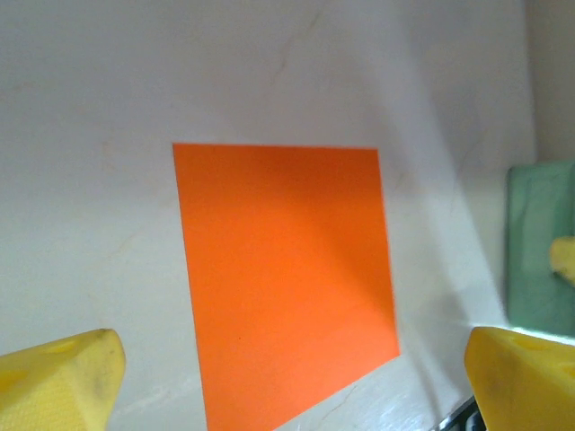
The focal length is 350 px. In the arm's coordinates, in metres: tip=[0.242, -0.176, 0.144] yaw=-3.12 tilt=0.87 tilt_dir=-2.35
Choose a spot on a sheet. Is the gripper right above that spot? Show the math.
Sheet: pixel (283, 278)
Spot straight below the gripper: (141, 300)
Offset right in the image ≈ 0.098 m
Offset up in the image ≈ 0.008 m
Image right, in the arm's axes = (cos(yaw), sin(yaw)) = (cos(-3.12), sin(-3.12)) = (-1.000, -0.022)
Image up, in the arm's axes = (-sin(yaw), cos(yaw)) = (0.022, -1.000)
Move = offset right · image right + offset up · image up = 0.098 · (-1.000, -0.022) + 0.008 · (0.022, -1.000) = (-0.098, -0.010) m
Goal = tip + move = (0.242, -0.176) + (-0.098, -0.010) = (0.144, -0.186) m
Distance to move = √((-0.098)² + (-0.010)²) = 0.099 m
Lined up (within 0.02 m)? 0.099 ≥ 0.02, so no
